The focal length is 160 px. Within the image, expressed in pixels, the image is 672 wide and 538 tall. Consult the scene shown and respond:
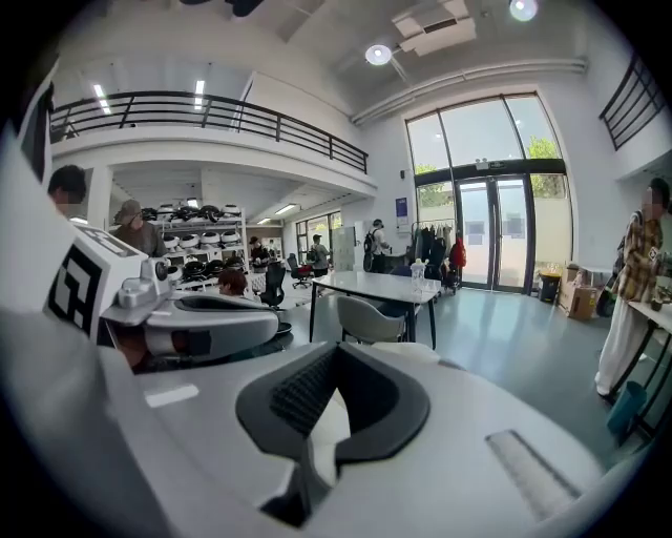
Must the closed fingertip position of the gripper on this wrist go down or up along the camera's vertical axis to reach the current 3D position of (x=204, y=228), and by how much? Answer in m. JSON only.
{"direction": "up", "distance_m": 0.635}

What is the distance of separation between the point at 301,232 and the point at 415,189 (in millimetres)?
4127

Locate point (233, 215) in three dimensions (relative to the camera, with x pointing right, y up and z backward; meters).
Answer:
(-1.455, 0.697, -1.909)

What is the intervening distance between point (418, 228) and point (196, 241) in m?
4.05

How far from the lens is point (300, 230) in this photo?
5.87m

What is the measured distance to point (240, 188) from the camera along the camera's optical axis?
301.8cm

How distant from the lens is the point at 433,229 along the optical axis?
2976mm

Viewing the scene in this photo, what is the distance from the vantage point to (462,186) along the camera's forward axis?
265.0cm

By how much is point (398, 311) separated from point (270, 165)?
8.418ft

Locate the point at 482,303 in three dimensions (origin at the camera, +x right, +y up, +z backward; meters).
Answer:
(2.471, -0.637, -2.126)

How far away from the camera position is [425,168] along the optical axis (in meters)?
3.11

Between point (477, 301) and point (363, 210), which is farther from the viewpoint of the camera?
point (363, 210)

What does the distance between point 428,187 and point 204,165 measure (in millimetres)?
4254

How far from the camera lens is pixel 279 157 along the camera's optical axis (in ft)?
6.99

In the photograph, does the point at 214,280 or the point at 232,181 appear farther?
the point at 232,181

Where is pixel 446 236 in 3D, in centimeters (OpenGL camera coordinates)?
(208.2, 56.1, -267.5)

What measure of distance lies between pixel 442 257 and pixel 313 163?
9.234 feet

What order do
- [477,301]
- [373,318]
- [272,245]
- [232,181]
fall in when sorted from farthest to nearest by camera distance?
[272,245] → [232,181] → [477,301] → [373,318]

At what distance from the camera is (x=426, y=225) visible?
10.364 feet

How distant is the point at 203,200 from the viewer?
116.12 inches

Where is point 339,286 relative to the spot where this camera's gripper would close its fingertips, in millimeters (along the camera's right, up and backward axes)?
(17, -115, -1196)

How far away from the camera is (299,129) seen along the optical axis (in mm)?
2462

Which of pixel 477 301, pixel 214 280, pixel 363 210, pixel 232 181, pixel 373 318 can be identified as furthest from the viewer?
pixel 363 210

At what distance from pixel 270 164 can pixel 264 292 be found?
2.18 metres

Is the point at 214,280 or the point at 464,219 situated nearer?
the point at 214,280

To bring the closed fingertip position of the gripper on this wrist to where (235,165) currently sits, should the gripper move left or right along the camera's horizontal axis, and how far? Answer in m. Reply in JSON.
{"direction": "left", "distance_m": 1.413}

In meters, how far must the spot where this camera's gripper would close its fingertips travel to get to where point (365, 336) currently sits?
0.88
